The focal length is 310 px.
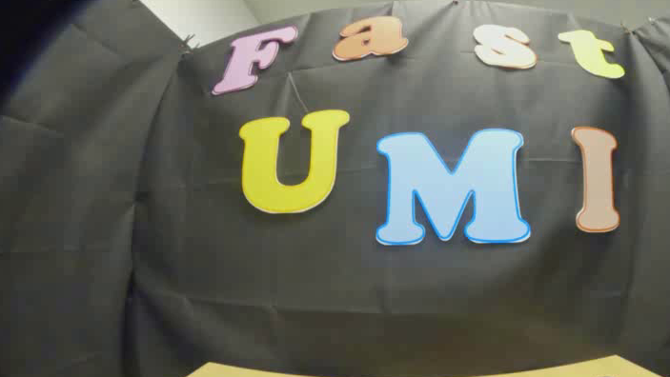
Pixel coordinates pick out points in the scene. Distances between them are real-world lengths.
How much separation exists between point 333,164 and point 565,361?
906 millimetres

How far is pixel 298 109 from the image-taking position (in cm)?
90.6

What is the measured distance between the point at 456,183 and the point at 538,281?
0.367 metres

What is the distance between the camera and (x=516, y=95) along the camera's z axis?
750 mm

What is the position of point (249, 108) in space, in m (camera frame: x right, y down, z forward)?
(-0.298, -0.312, 0.971)

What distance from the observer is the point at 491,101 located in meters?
0.764

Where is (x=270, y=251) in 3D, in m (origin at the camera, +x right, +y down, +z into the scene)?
(-0.186, 0.190, 0.828)

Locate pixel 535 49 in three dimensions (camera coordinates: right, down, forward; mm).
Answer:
(596, -589, 772)

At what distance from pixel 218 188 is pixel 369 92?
1.800 feet

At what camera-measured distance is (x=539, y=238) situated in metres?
0.641

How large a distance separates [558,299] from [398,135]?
659 millimetres

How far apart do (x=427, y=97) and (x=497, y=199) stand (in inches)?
15.05

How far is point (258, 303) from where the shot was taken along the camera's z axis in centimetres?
79.6

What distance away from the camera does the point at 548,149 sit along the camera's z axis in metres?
0.687

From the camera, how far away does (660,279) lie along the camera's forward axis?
0.408 meters

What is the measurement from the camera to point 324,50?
95.5 cm

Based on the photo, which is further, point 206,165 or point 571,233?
point 206,165

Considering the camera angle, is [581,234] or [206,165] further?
[206,165]

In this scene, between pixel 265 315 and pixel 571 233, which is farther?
pixel 265 315

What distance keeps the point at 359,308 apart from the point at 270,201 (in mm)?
411

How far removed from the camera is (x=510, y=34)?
0.798m
